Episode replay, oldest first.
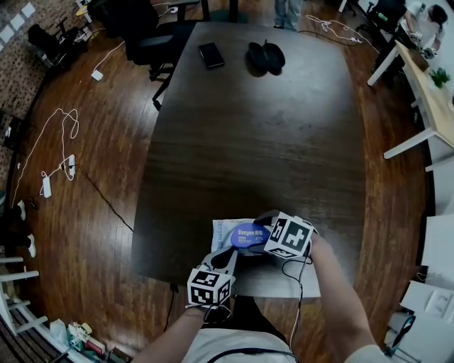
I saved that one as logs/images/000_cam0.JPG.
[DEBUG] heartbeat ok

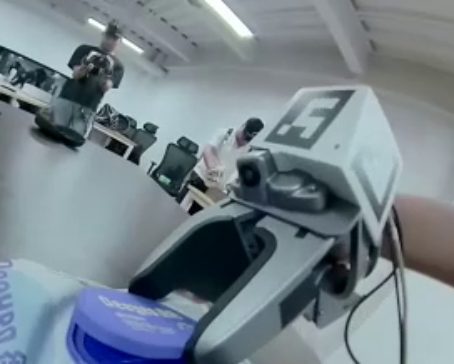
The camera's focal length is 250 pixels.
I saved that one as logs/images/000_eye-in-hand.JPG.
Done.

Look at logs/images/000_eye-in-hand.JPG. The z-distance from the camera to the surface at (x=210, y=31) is 4.2 metres.
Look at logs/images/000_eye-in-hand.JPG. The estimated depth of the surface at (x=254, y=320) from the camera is 0.1 metres.
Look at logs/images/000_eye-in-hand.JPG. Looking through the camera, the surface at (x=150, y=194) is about 0.7 metres away.
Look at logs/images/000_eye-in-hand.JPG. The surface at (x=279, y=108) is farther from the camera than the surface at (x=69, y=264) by 3.1 metres.
